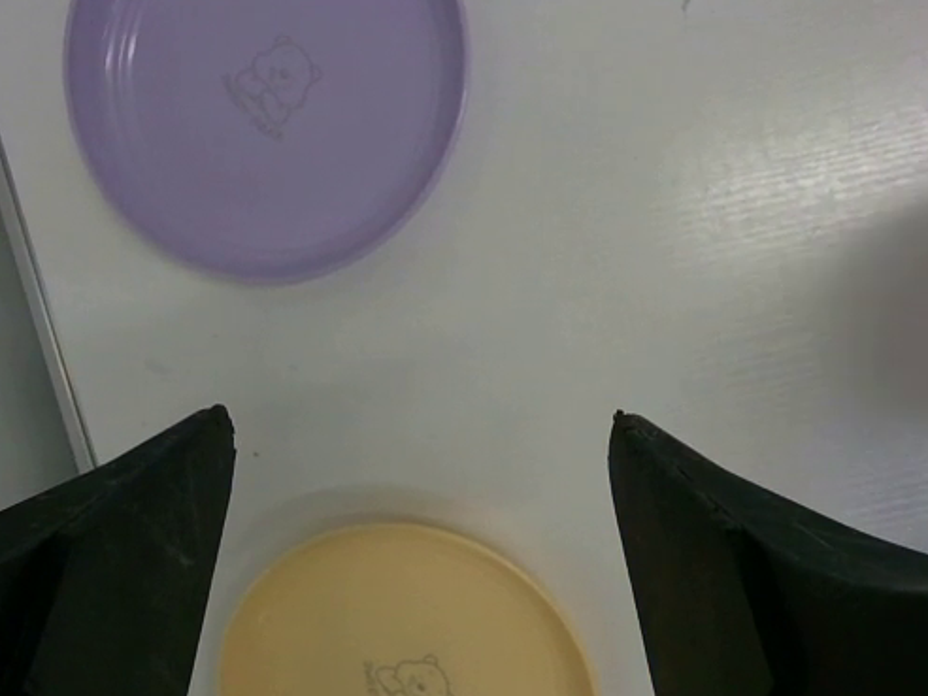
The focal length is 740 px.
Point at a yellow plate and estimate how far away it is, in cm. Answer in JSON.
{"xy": [395, 659], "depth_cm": 38.8}
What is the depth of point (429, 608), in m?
0.381
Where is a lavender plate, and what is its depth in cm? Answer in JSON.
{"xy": [268, 40], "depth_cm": 35.8}
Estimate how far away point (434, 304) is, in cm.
36.5
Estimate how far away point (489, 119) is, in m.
0.351
